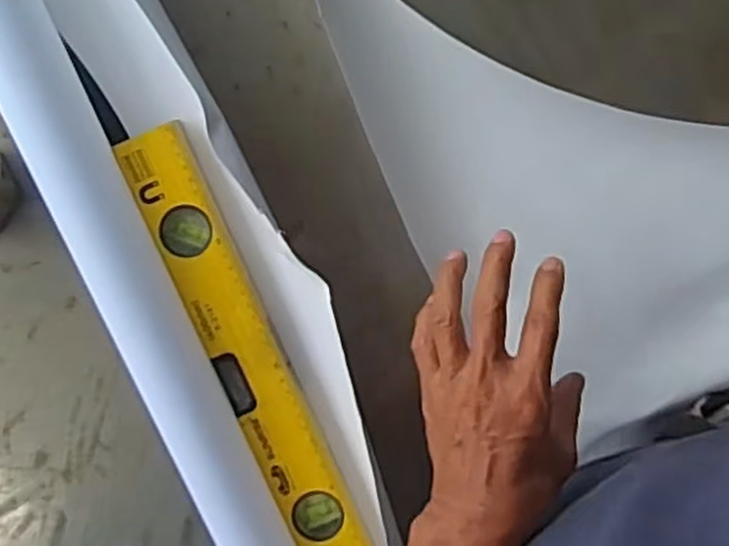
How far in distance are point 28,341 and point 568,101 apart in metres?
0.444

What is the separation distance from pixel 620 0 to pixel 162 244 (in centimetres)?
37.6

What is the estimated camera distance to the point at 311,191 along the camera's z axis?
22.82 inches

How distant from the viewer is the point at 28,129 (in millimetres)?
502

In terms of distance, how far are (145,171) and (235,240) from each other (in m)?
0.083

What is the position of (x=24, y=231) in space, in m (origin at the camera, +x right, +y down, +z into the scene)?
(-0.260, -0.033, 0.572)

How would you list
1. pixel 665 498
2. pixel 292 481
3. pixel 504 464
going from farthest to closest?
1. pixel 292 481
2. pixel 504 464
3. pixel 665 498

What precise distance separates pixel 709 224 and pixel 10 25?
0.514m

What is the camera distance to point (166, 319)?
551mm

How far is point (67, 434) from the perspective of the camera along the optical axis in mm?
603

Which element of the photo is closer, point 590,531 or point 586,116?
point 590,531

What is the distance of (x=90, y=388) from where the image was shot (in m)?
0.596

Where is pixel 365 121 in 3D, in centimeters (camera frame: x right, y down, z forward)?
(0.1, -10.6, 51.5)

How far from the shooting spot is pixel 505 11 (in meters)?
0.536

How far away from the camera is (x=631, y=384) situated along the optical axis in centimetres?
58.0

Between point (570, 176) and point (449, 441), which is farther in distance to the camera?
point (570, 176)

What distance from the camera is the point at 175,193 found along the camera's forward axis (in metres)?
0.541

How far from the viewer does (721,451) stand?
1.454ft

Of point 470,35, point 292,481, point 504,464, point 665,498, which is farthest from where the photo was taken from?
point 292,481

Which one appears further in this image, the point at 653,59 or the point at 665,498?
the point at 653,59

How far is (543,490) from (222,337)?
0.785 feet

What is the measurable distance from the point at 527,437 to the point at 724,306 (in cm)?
21.7

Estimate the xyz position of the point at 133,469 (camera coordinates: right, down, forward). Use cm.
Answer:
(-18.1, 14.9, 61.8)
